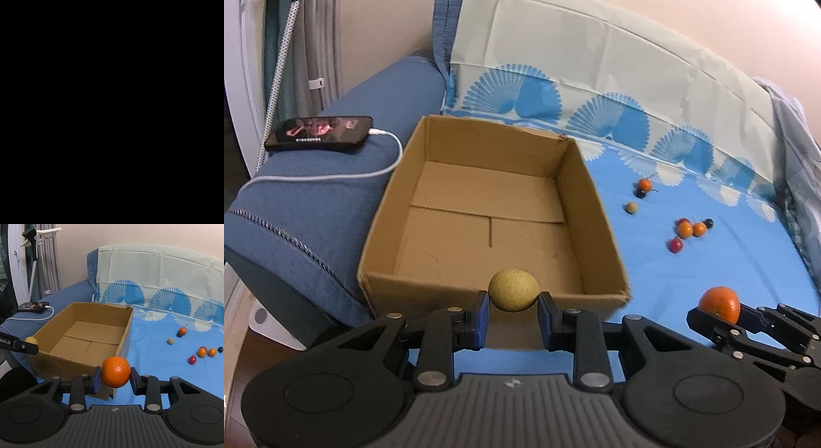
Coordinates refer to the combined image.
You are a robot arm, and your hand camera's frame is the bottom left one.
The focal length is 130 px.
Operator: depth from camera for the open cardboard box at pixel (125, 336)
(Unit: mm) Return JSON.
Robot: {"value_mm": 376}
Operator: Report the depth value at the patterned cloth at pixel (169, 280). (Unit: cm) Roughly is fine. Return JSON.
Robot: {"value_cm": 67}
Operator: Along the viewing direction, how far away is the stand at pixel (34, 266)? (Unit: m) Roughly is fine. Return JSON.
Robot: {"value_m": 0.70}
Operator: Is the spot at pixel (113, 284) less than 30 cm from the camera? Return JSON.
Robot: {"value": false}
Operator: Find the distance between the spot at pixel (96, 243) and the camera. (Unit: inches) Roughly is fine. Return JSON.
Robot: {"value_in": 33}
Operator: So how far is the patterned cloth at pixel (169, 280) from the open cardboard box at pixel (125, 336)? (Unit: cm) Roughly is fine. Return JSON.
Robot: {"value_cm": 53}
